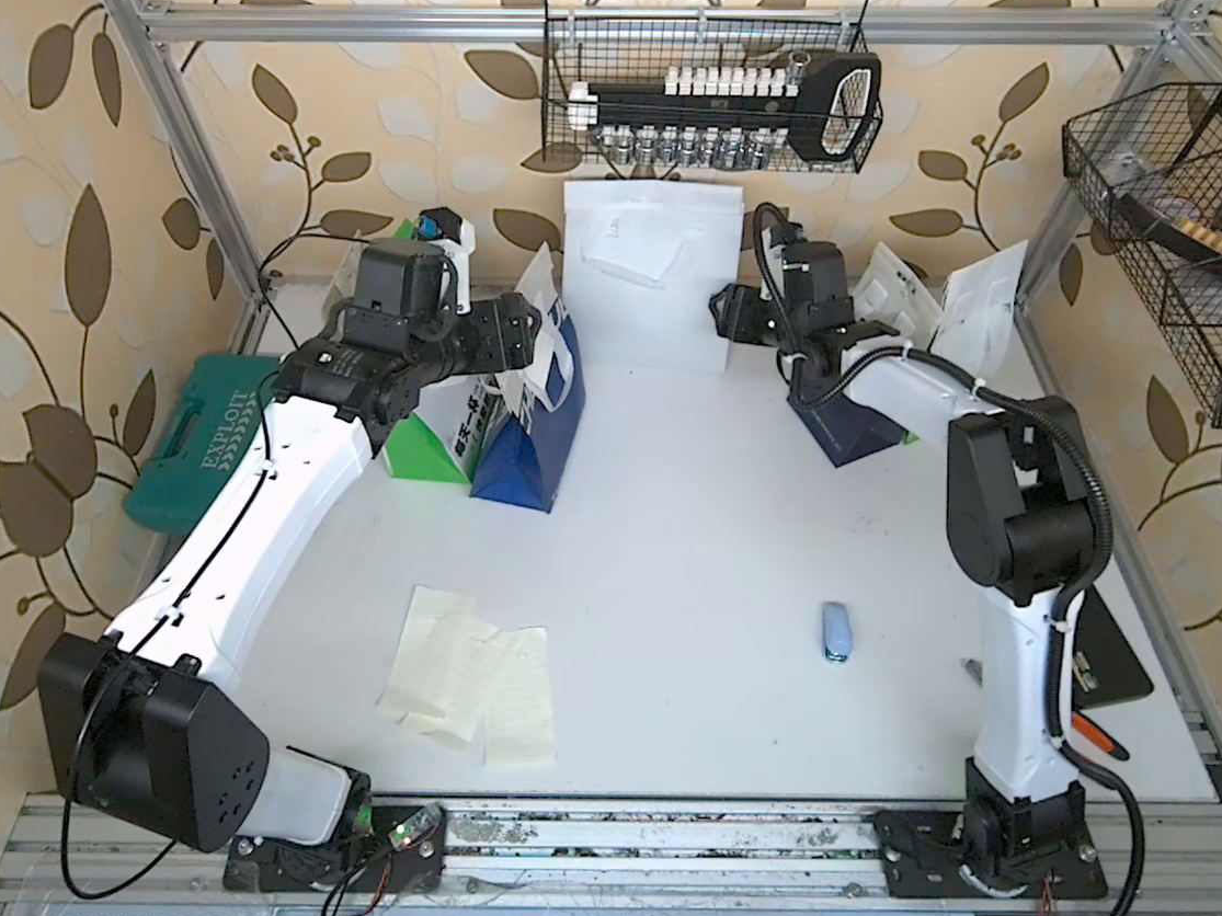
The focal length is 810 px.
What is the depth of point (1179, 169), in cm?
90.3
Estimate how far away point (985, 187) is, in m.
1.126
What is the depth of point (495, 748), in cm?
81.9
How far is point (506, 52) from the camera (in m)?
0.979
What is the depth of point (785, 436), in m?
1.054
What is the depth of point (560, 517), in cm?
100.4
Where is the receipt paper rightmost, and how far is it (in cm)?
(799, 703), 84.4 cm
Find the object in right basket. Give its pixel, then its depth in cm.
(1207, 242), 76.4 cm
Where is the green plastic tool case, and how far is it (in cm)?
(210, 385), 105.0 cm
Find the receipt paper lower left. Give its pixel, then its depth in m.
(518, 686), 0.859 m
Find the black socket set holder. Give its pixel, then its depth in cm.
(821, 106), 85.1 cm
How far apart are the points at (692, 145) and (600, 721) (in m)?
0.625
